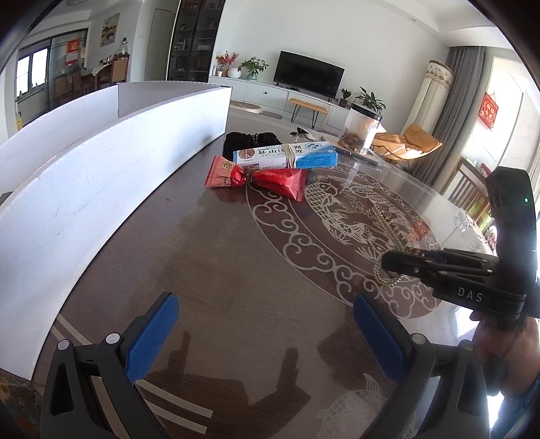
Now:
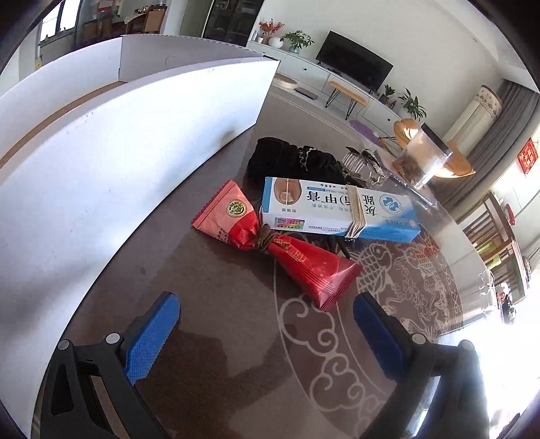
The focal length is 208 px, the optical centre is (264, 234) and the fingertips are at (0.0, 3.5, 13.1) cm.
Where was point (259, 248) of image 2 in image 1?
[248, 179]
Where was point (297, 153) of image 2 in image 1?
[251, 137]
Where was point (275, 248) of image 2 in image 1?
[256, 174]
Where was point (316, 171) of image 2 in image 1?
[263, 143]
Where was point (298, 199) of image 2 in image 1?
[253, 155]
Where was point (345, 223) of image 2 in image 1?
[283, 159]
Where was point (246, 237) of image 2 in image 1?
[239, 176]
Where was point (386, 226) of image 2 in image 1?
[310, 155]
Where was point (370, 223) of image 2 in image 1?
[298, 156]
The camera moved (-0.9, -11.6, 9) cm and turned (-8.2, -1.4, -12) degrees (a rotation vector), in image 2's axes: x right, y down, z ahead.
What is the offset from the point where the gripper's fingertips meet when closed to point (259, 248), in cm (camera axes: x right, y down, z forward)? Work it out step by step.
In image 1: (248, 179)
Lens distortion: small
Without the rotation = (248, 179) rotated by (8.2, 1.4, 12) degrees = (268, 144)
Shift in y = 144 - 248 = -104 px
Pixels from centre = 144 - 234 = -90 px
Depth = (focal length * move down - pixels from centre * move ahead) / shift = (208 * (-11.6) - (-90) * 9) / (-104) = (-2412.8 - (-810)) / (-104) = -1602.8 / (-104) = 15.4 cm
Right of the camera = (x - centre x) * depth / focal length = (259 - 264) * 15.4 / 208 = -0.4 cm
Down from the camera = (y - centre y) * depth / focal length = (248 - 234) * 15.4 / 208 = 1.0 cm
Offset = (right, down, depth) - fingertips = (-0.4, 1.0, 15.4) - (0.0, 3.5, 13.1) = (-0.4, -2.5, 2.3) cm
Between the fingers? no
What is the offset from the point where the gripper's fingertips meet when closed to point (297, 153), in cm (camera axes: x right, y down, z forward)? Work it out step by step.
In image 1: (251, 137)
Lens distortion: too large to triangulate
Estimated depth: about 18.7 cm
Right of the camera: about 3.1 cm
Down from the camera: about -7.7 cm
Offset = (right, down, depth) - fingertips = (3.1, -7.7, 18.7) - (0.0, 3.5, 13.1) = (3.1, -11.2, 5.6) cm
Between the fingers? no
